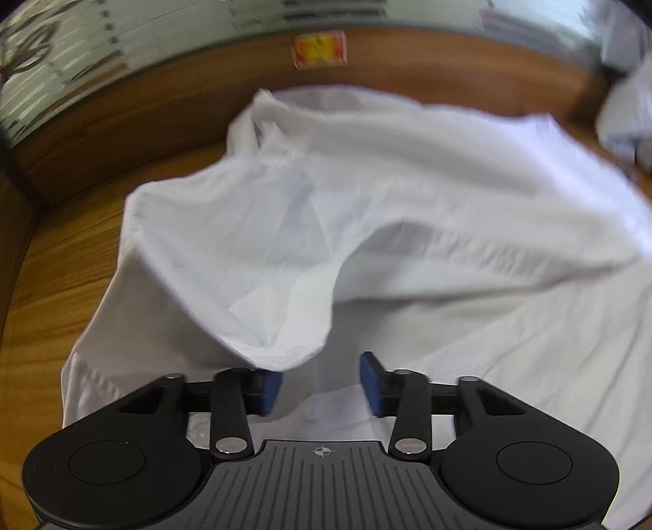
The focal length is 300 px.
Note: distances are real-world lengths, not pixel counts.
Measured point to point, the spot at (507,153) and the spot at (494,70) are 17.6 centimetres apart.
The spot at (494,70) has a depth from the camera of 32.7 centimetres.
The spot at (479,89) sits 35.5 centimetres from the camera.
Measured from the camera, the spot at (507,153) is 29.1 centimetres away.
The spot at (555,236) has a depth from the camera of 24.7 centimetres.
